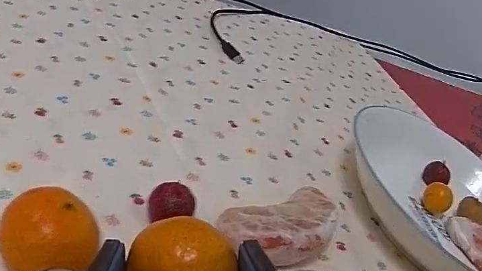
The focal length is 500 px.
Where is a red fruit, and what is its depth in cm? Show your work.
Position in the image: (168, 201)
Edges: (147, 204), (193, 196)
Span in pixels = √((193 − 147)² + (204 − 196)²) = 47 px
Real span ≈ 2.3 cm
Depth = focal length × real span ÷ span in pixels = 500 × 2.3 ÷ 47 = 24.5 cm
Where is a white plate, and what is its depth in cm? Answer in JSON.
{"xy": [399, 143], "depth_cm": 40.4}
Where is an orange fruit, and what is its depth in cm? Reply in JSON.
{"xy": [45, 229], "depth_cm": 17.8}
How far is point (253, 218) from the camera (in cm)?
26.0
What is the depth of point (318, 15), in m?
1.427
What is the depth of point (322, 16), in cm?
141.2
